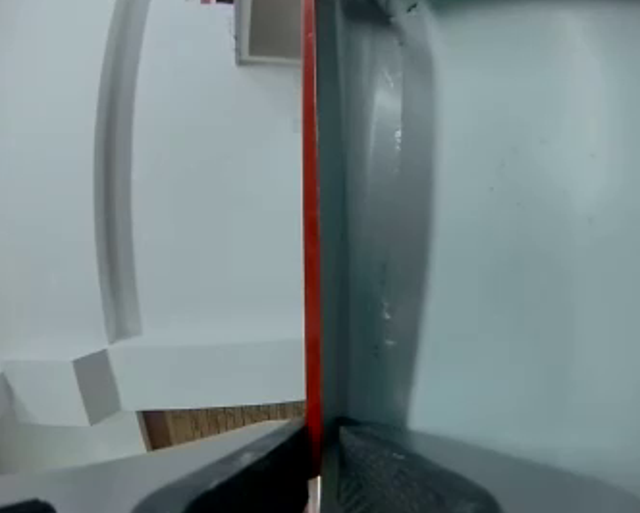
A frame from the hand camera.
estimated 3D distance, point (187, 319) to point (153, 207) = 67.4 centimetres.
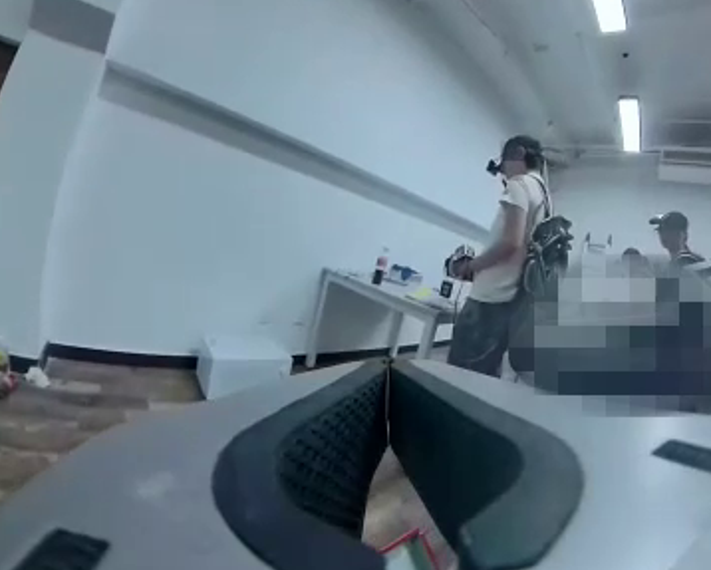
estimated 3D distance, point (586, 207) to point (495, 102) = 237.8 centimetres.
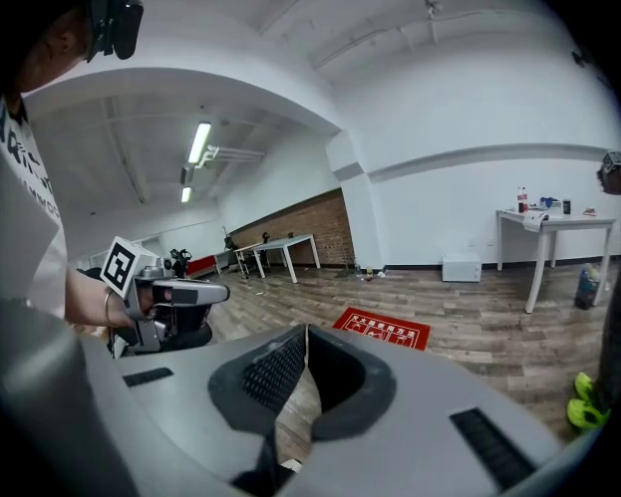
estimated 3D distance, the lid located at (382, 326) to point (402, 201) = 188.9 centimetres.
